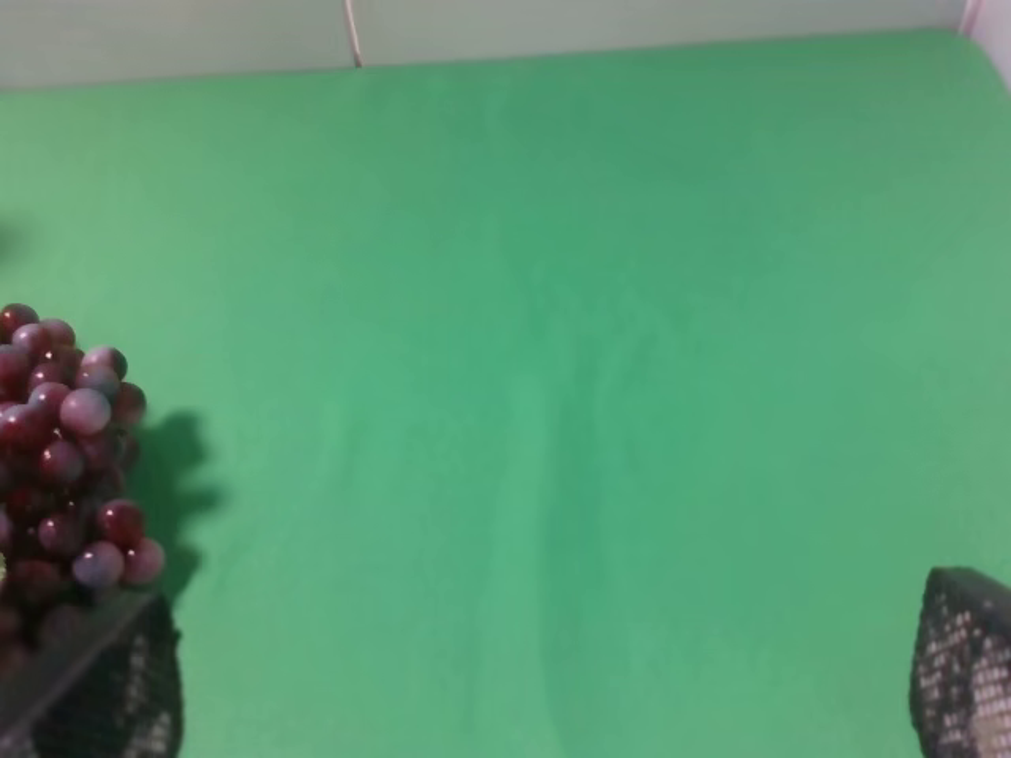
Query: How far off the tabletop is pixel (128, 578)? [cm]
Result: 1.5
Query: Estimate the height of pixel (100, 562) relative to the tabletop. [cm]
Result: 2.9
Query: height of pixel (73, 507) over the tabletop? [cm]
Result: 3.2
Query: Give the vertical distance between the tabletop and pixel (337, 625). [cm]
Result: 0.0
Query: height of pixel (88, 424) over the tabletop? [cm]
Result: 5.5
